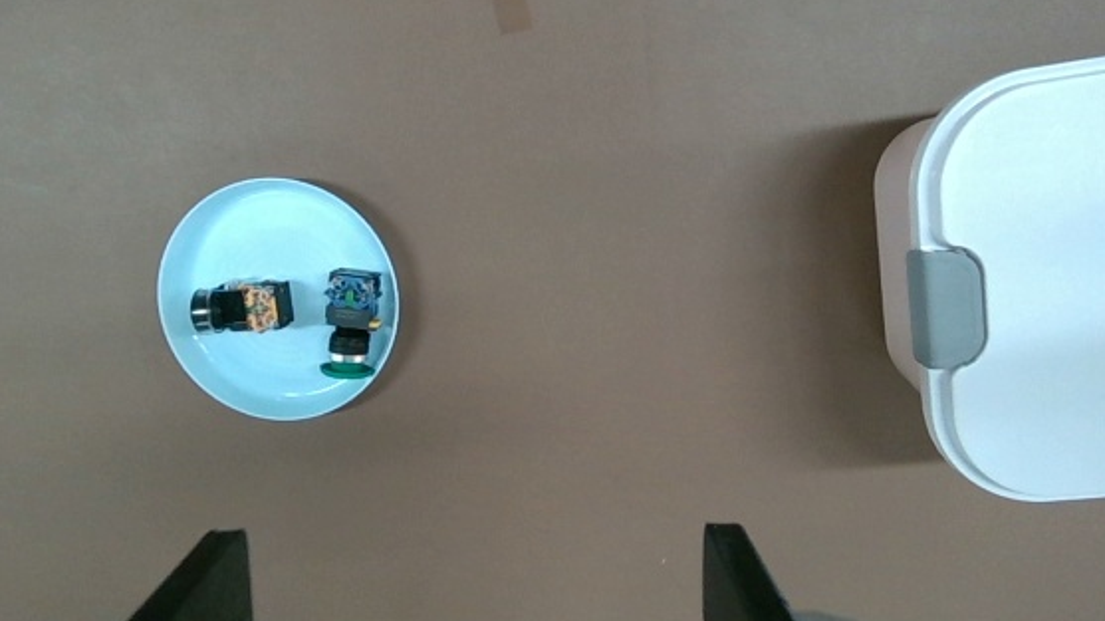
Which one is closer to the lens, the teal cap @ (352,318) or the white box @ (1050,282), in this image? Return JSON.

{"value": "white box"}

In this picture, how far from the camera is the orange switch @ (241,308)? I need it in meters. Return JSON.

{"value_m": 0.564}

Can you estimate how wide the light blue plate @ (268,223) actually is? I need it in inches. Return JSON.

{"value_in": 7.3}

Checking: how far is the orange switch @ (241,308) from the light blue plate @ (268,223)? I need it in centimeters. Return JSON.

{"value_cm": 6.7}

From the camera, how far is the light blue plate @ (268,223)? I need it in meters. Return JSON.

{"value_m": 0.580}

